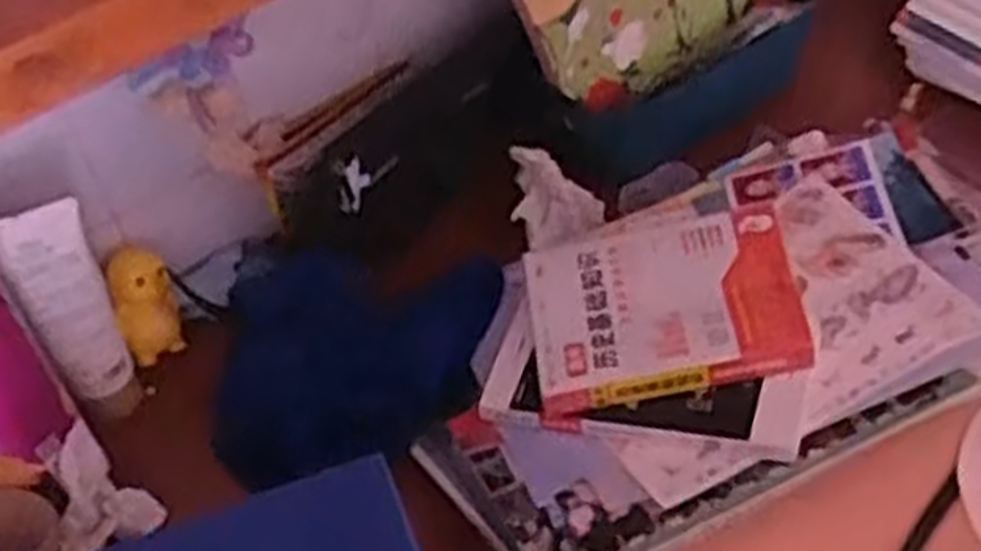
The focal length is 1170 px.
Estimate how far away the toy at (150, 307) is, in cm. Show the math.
Opposite edges: (125, 245), (160, 361)
Real size ≈ 7.4 cm
Size in pixels = √((160 − 125)² + (361 − 245)²) = 121 px
Distance from the camera = focal length × real size / size in pixels = 1170 × 7.4 / 121 = 71.6 cm
